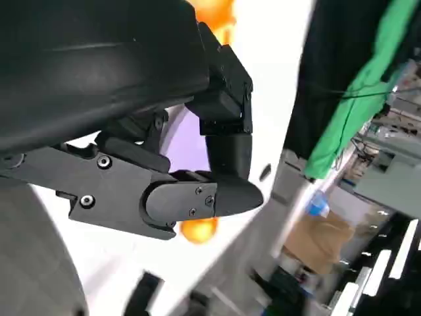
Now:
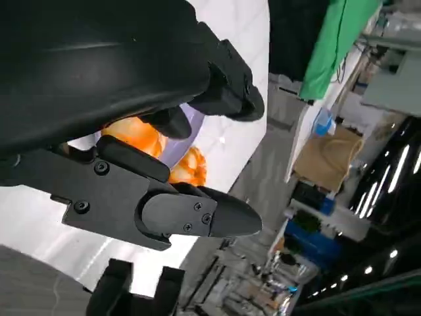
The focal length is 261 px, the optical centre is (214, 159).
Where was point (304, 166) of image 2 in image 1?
[294, 243]
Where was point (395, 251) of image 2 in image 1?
out of view
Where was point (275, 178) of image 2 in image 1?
[255, 257]
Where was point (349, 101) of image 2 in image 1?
[336, 194]
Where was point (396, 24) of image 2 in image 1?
[385, 132]
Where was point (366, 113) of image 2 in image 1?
[350, 210]
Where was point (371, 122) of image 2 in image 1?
[354, 220]
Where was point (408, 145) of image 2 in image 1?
[388, 250]
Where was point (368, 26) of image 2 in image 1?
[363, 128]
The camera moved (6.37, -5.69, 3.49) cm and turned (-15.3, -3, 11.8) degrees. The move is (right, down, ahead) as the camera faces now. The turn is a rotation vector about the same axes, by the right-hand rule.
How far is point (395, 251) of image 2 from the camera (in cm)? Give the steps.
Match in image 1: out of view, so can't triangulate
Depth by eye ~ 390.4 cm
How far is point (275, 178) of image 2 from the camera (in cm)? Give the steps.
Match in image 1: (255, 257)
Lens distortion: small
With the camera's turn undone = (255, 257) rotated by (15.3, 3, -11.8) degrees = (278, 173)
Shift in y = 173 - 178 = -5 px, too small to triangulate
Depth by eye ~ 405.7 cm
